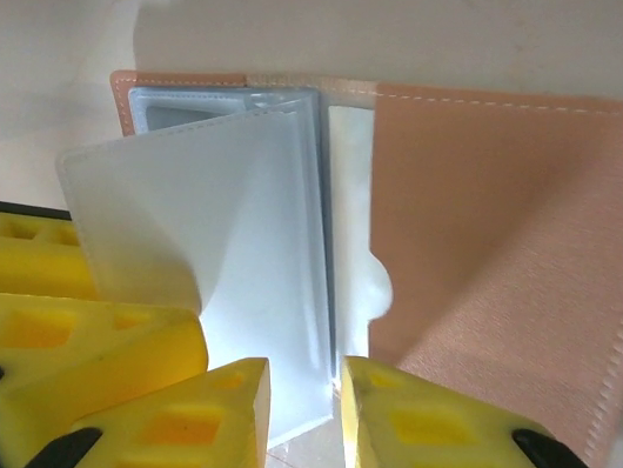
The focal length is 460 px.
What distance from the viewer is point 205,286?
108 mm

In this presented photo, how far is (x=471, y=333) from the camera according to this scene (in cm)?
11.3

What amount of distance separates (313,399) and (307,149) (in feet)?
0.26

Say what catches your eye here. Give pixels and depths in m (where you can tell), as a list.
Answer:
- raised clear pocket leaves [242, 239]
- brown cover [502, 252]: 0.101 m

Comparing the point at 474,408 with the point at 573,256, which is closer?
the point at 474,408

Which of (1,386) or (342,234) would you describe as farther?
(342,234)

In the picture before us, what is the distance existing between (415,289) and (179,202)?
62 mm

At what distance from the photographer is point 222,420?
6.8 cm

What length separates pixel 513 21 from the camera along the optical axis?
0.09 metres

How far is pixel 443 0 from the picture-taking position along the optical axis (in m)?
0.09

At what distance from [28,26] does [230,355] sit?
161 mm

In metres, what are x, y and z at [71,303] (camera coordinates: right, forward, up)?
(-0.043, 0.081, -0.012)

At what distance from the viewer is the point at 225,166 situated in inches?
3.94

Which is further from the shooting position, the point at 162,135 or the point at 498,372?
the point at 498,372

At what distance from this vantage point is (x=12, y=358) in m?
0.07

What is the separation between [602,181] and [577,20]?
0.098ft

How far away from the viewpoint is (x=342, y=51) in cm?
11.0

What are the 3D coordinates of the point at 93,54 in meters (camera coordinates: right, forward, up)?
(-0.080, 0.164, 0.066)
